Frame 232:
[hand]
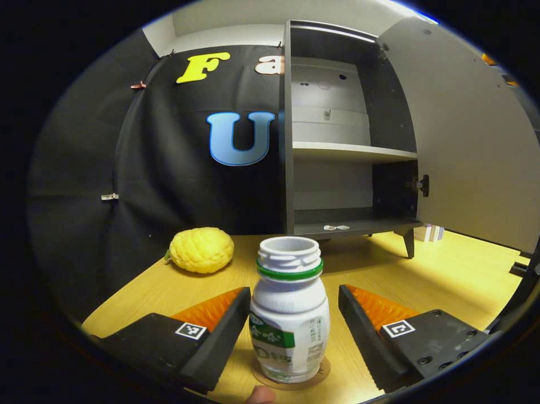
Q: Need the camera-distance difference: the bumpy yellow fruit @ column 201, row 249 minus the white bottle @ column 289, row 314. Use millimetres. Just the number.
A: 299
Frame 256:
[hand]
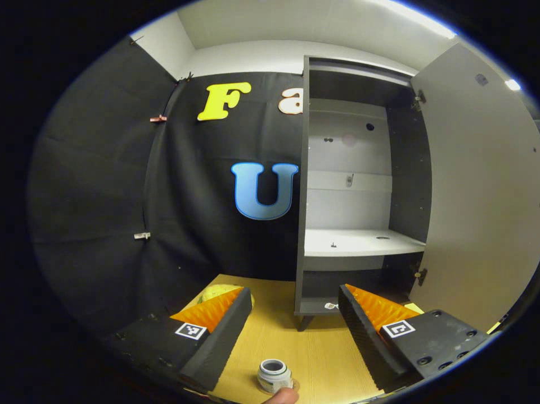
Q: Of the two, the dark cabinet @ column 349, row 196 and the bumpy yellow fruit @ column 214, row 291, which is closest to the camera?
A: bumpy yellow fruit
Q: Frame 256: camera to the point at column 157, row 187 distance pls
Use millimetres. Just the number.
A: 812
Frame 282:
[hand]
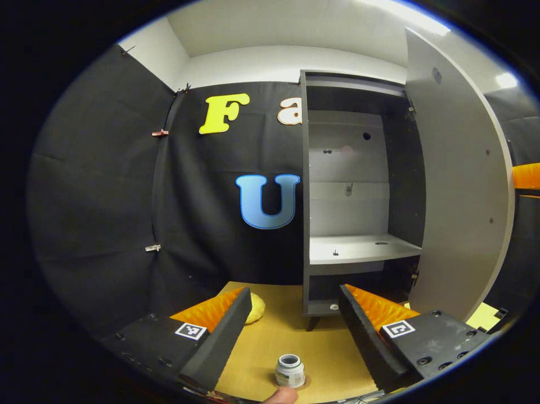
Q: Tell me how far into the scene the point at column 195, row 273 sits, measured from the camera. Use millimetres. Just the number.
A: 876
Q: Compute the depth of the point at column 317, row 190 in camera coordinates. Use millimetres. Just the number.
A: 681
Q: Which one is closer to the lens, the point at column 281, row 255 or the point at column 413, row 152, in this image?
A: point at column 413, row 152
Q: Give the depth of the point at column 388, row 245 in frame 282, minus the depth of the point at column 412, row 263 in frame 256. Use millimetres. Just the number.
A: 80
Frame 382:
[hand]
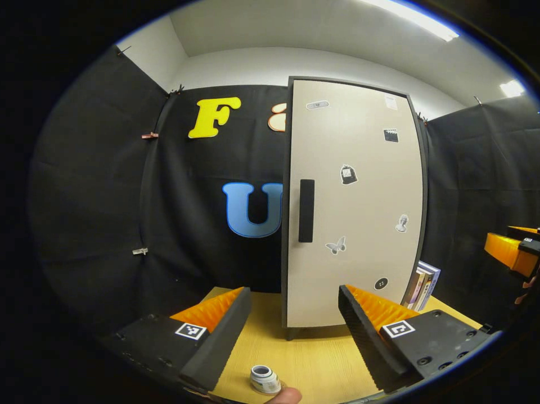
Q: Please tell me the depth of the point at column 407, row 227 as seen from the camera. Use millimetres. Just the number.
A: 355
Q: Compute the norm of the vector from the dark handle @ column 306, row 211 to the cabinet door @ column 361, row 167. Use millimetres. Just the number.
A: 178
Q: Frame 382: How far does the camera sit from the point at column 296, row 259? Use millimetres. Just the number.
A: 398
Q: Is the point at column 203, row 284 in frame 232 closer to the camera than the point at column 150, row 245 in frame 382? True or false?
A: True.
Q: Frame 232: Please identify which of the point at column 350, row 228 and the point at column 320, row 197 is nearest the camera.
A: point at column 350, row 228
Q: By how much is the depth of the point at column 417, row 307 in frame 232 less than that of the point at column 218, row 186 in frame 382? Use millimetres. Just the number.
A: 671
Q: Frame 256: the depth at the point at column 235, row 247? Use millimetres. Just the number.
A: 829
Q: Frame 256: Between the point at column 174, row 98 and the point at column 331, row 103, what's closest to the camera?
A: point at column 331, row 103
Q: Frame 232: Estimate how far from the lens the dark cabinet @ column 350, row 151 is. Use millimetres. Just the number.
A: 330
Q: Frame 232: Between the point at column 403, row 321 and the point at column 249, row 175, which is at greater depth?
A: point at column 249, row 175
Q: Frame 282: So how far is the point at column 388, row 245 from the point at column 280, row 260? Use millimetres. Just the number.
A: 540
